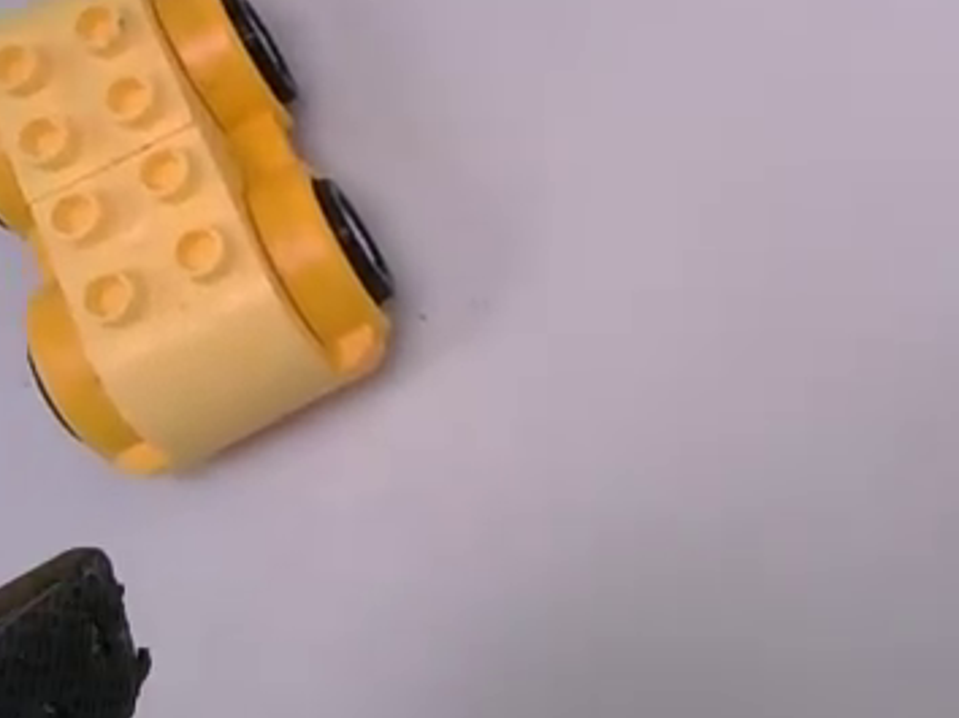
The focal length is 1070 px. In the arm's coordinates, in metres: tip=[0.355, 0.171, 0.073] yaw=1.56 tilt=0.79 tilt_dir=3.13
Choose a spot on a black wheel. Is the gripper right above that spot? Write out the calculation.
Black wheel: at (348, 228)
Where the gripper would land: (645, 596)
Gap right in the picture ≈ -0.053 m
Gap up in the picture ≈ 0.062 m
Picture right, in the arm's axes = (cos(yaw), sin(yaw)) = (cos(1.56), sin(1.56)) = (0.011, 1.000)
Picture up, in the arm's axes = (-sin(yaw), cos(yaw)) = (-1.000, 0.011)
Move = gap right × picture right + gap up × picture up = -0.053 × (0.011, 1.000) + 0.062 × (-1.000, 0.011) = (-0.063, -0.052) m
Target = tip + move = (0.355, 0.171) + (-0.063, -0.052) = (0.292, 0.119) m
Length of the move = √((-0.063)² + (-0.052)²) = 0.082 m
Lined up (within 0.02 m)? 0.082 ≥ 0.02, so no
